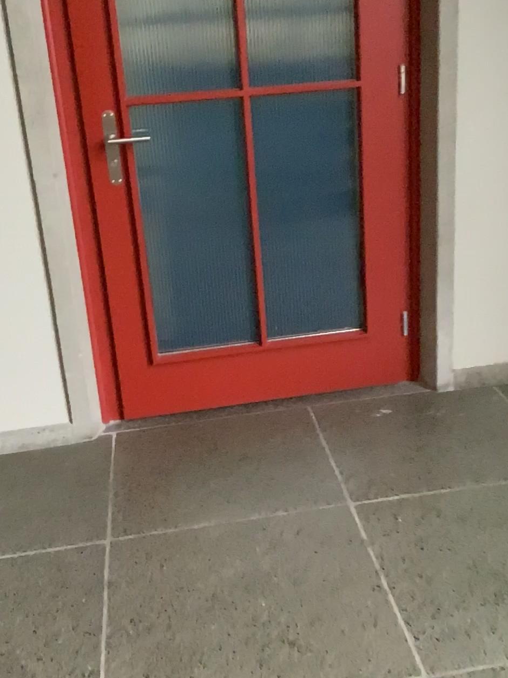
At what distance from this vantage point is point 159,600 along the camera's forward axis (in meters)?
2.18

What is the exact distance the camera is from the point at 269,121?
9.13ft

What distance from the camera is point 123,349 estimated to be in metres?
2.99

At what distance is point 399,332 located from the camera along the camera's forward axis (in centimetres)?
313

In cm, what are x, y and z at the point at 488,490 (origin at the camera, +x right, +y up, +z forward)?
(68, -44, 252)

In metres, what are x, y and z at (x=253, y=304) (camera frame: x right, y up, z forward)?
(0.00, 0.12, 3.01)

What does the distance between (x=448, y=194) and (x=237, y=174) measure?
0.72 m

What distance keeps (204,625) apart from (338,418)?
3.54 feet

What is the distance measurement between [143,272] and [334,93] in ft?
2.83

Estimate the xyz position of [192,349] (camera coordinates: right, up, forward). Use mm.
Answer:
(-214, -34, 3038)

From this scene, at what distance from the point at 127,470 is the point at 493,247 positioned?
57.4 inches

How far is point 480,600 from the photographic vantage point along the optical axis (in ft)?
6.84

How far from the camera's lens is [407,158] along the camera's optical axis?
2.88 m

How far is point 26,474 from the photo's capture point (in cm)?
280

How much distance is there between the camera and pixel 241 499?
2579 mm

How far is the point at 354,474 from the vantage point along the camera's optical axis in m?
2.66
